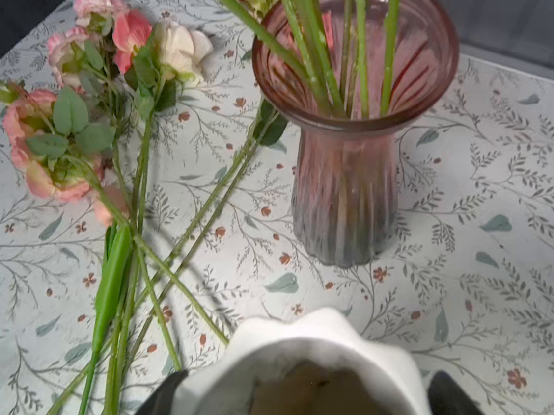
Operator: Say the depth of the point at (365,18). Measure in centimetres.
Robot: 17.1cm or so.
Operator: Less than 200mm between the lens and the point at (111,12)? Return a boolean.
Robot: False
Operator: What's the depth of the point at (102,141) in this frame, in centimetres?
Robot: That's 39.5cm.
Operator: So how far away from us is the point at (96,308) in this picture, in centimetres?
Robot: 33.9cm, roughly.
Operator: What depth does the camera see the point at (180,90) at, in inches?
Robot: It's 18.2in away.
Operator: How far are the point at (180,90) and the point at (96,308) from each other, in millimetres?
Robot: Around 272mm.
